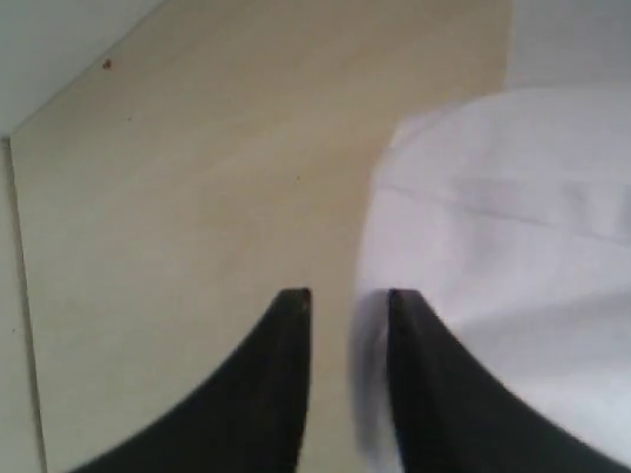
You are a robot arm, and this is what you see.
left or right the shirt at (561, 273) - right
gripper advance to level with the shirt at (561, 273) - 7 cm
